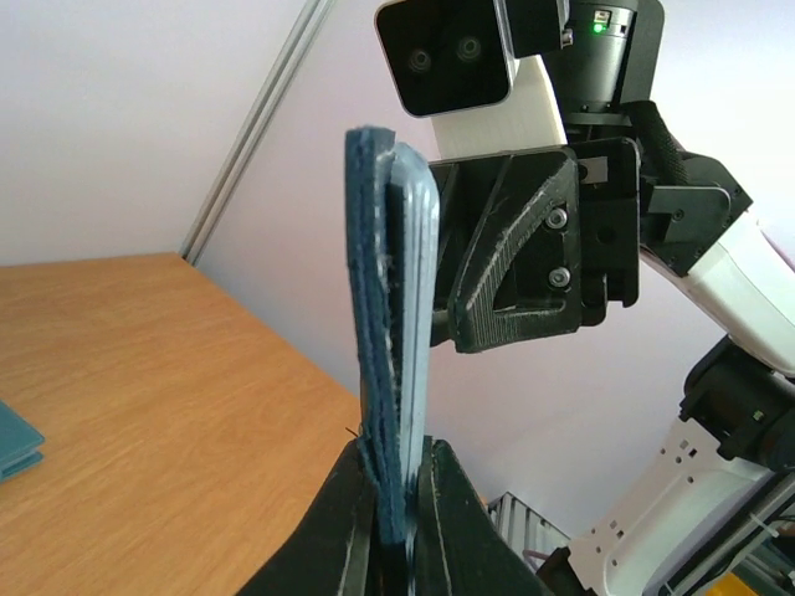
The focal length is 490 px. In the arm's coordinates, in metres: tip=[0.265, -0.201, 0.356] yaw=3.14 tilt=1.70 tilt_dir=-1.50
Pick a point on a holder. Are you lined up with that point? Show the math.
Holder: at (385, 311)
Spot straight below the gripper: below the image
Offset right in the image ~ -0.021 m
Offset up in the image ~ -0.019 m (measured in the arm's xy plane; from this camera angle, the point appears above the landing spot)
Image right, in the arm's axes = (cos(yaw), sin(yaw)) = (cos(3.14), sin(3.14)) = (-1.000, 0.002)
Image up, in the arm's axes = (-sin(yaw), cos(yaw)) = (-0.002, -1.000)
Move = offset right * image right + offset up * image up = -0.021 * (-1.000, 0.002) + (-0.019) * (-0.002, -1.000) = (0.021, 0.019) m
Goal = tip + move = (0.265, -0.201) + (0.021, 0.019) = (0.286, -0.182) m
Distance to move = sqrt(0.021**2 + 0.019**2) = 0.028 m
Lined up (within 0.02 m)? 0.028 >= 0.02, so no
